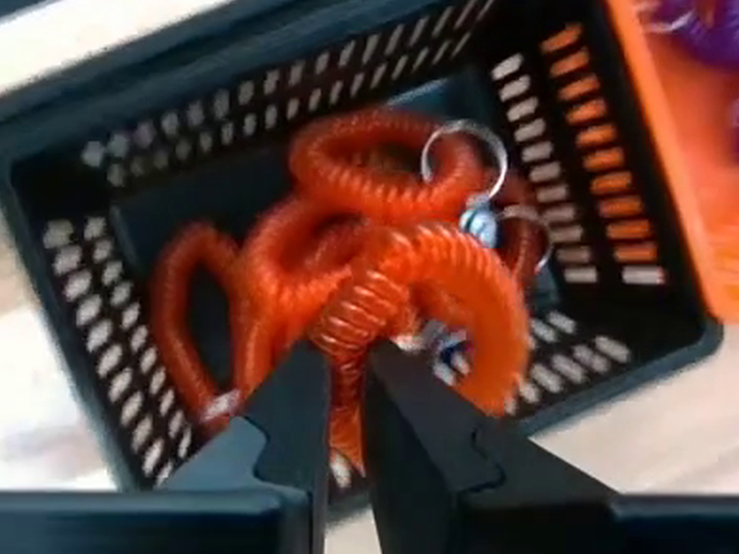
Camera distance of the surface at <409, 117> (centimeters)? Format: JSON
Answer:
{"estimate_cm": 19.1}
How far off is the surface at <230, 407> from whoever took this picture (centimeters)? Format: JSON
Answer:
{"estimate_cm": 17.8}
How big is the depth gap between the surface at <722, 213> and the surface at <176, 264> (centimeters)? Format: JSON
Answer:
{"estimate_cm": 4.5}
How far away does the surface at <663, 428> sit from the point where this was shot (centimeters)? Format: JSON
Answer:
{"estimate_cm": 23.0}
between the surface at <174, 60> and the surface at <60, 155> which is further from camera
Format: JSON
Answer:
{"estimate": "surface at <174, 60>"}
